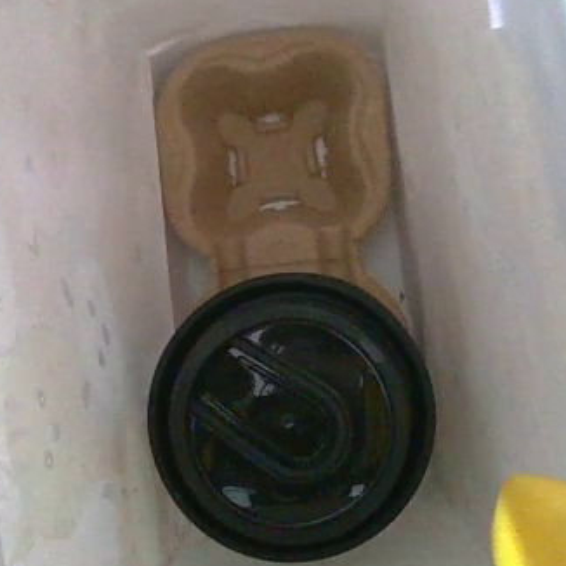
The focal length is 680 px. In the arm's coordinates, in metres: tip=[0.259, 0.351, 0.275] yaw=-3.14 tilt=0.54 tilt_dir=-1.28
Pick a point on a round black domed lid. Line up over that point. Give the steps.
Round black domed lid: at (292, 396)
Going straight down, the gripper lands at: (282, 394)
Offset right in the image ≈ 0.004 m
Offset up in the image ≈ 0.000 m
Image right, in the arm's axes = (cos(yaw), sin(yaw)) = (cos(-3.14), sin(-3.14)) = (-1.000, -0.002)
Image up, in the arm's axes = (-sin(yaw), cos(yaw)) = (0.002, -1.000)
Move = offset right · image right + offset up · image up = 0.004 · (-1.000, -0.002) + 0.000 · (0.002, -1.000) = (-0.004, 0.000) m
Goal = tip + move = (0.259, 0.351) + (-0.004, 0.000) = (0.255, 0.351) m
Length of the move = √((-0.004)² + 0.000²) = 0.004 m
Lined up to begin with (within 0.02 m)? 0.004 < 0.02, so yes
